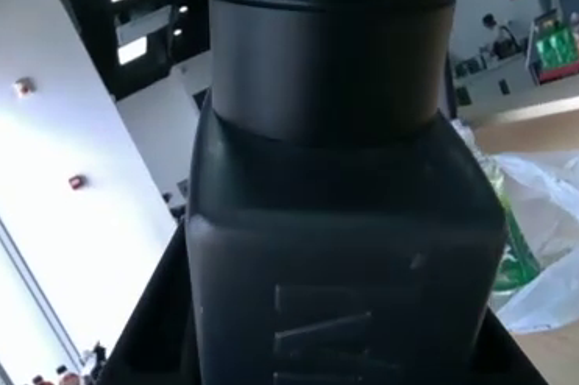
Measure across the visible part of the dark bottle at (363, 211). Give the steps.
Real span ≈ 3.5 cm
Endpoints: (190, 206), (503, 216)
Span in pixels = sqrt((503 - 190)^2 + (216 - 206)^2) = 313 px
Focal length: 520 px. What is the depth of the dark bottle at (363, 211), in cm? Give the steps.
Distance = focal length * real span / span in pixels = 520 * 3.5 / 313 = 5.8 cm
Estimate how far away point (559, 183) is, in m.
0.621
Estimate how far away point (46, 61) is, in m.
3.493
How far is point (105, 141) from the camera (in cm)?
358.9
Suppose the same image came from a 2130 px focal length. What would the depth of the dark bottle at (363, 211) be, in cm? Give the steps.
Distance = focal length * real span / span in pixels = 2130 * 3.5 / 313 = 23.8 cm
